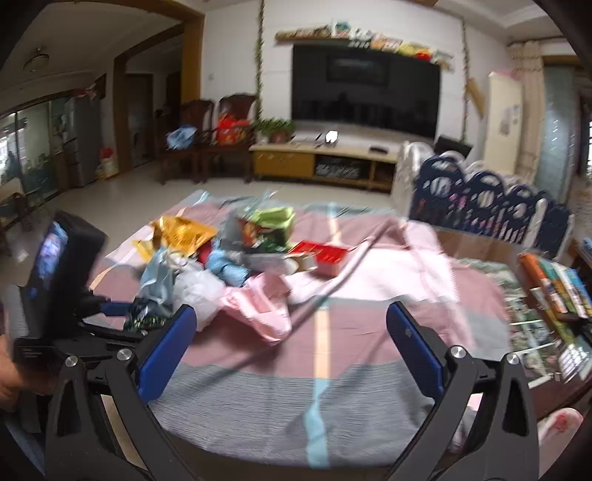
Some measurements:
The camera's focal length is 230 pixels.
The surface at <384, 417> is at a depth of 16.0 cm.
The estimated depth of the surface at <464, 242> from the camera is 46.8 cm.
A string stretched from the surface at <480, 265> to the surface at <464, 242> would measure 9.6 cm.
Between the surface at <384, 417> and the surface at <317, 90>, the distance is 269.6 cm.
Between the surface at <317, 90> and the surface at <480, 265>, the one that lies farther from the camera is the surface at <317, 90>.
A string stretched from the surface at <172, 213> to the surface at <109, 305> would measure 41.2 cm.
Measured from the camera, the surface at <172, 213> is 54.9 cm away.
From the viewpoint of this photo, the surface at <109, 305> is 18.2 cm away.
